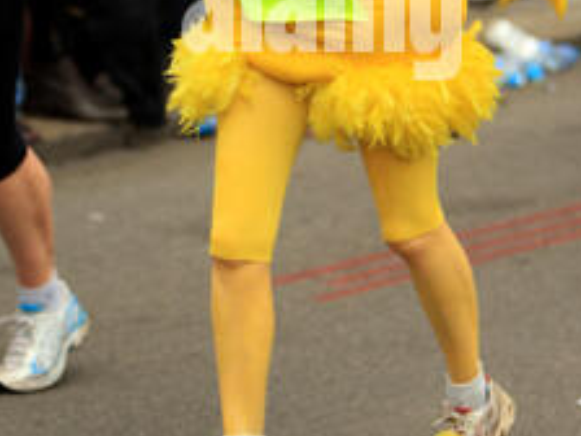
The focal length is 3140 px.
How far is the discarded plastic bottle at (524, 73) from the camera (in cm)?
1173.0
